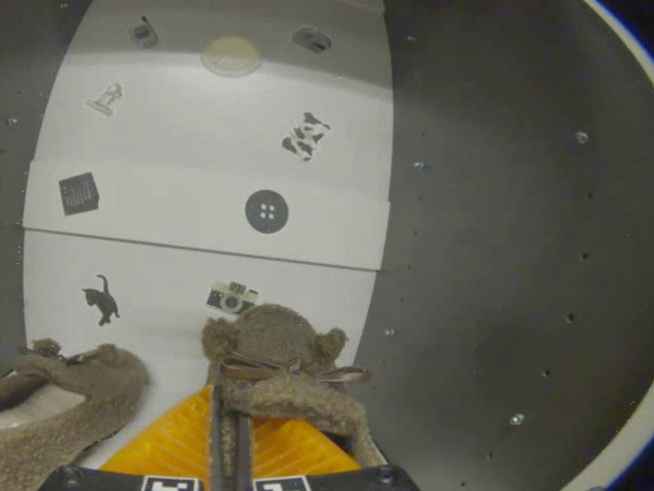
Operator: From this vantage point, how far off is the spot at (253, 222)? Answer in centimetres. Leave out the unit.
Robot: 28.2
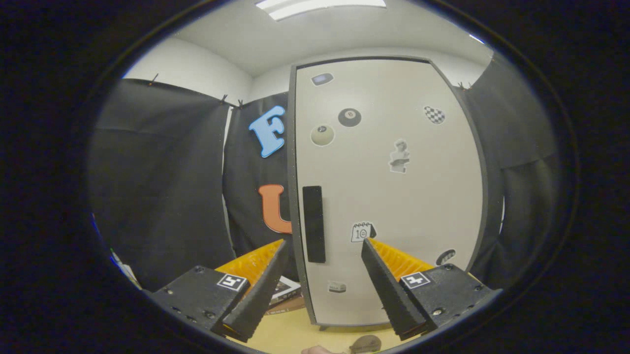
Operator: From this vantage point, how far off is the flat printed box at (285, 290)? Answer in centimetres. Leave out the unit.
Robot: 46.4
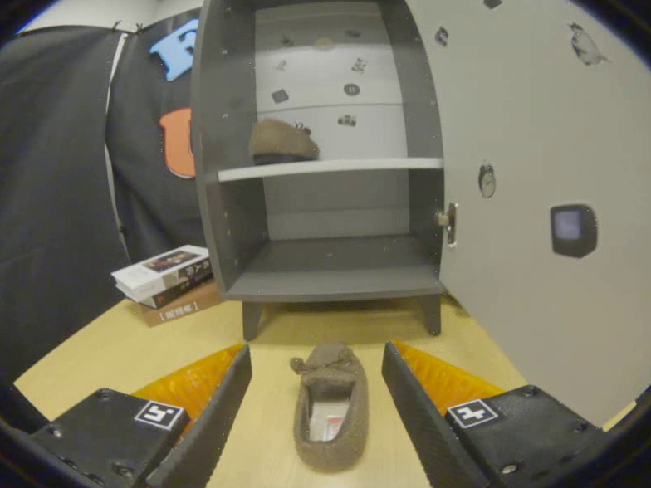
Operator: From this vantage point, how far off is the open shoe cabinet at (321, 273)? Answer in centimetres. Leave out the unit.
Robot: 41.3
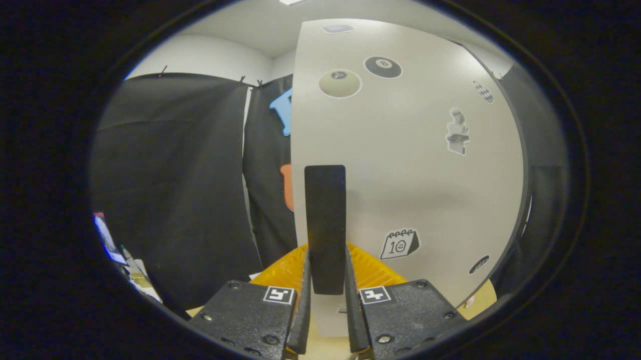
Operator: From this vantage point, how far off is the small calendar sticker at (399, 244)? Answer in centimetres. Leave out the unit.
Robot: 16.5
